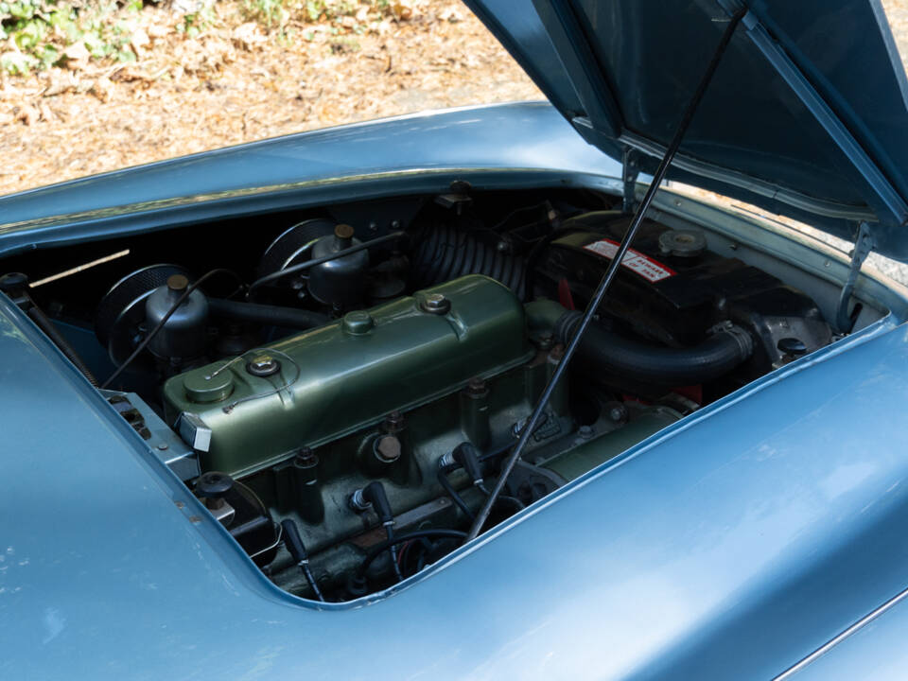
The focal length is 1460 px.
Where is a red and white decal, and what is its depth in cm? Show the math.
Pixel: (633, 260)
Endpoints: (586, 244), (672, 275)
Size in pixels = sqrt((672 - 586)^2 + (275 - 244)^2) = 91 px
Actual size ≈ 11.5 cm
Depth = focal length * actual size / size in pixels = 1460 * 11.5 / 91 = 184.5 cm
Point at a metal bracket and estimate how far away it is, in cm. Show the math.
Pixel: (852, 278)
Endpoints: (841, 331), (866, 223)
Size in pixels = sqrt((866 - 841)^2 + (331 - 223)^2) = 111 px
Actual size ≈ 12.9 cm
Depth = focal length * actual size / size in pixels = 1460 * 12.9 / 111 = 169.7 cm
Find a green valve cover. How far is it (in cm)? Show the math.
Pixel: (348, 374)
Endpoints: (169, 422), (524, 314)
Size in pixels = sqrt((524 - 169)^2 + (422 - 314)^2) = 371 px
Actual size ≈ 42.2 cm
Depth = focal length * actual size / size in pixels = 1460 * 42.2 / 371 = 166.1 cm
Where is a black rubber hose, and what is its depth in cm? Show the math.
Pixel: (657, 357)
Endpoints: (559, 340), (746, 358)
Size in pixels = sqrt((746 - 559)^2 + (358 - 340)^2) = 188 px
Actual size ≈ 22.2 cm
Depth = focal length * actual size / size in pixels = 1460 * 22.2 / 188 = 172.4 cm
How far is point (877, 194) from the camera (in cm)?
159.1
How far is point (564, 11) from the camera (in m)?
1.705
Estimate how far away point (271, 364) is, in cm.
161.1
